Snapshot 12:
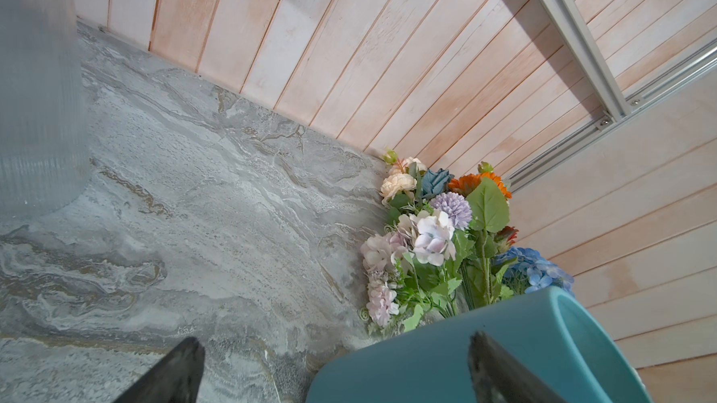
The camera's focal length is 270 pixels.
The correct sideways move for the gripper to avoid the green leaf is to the left.
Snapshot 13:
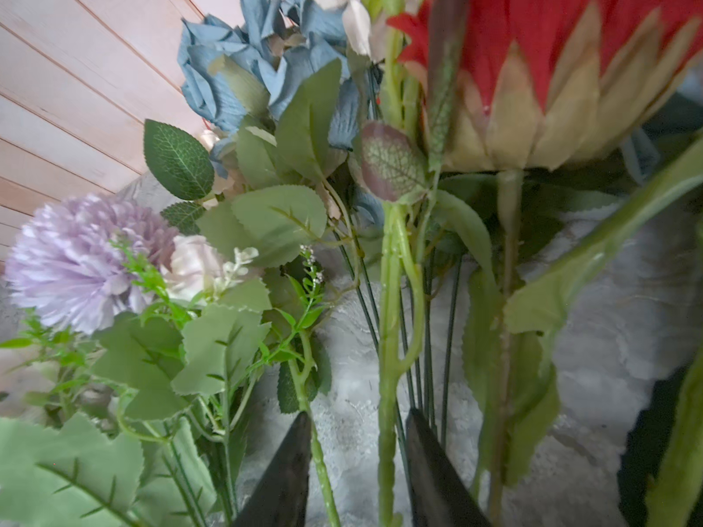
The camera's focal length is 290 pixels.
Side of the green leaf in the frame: left.
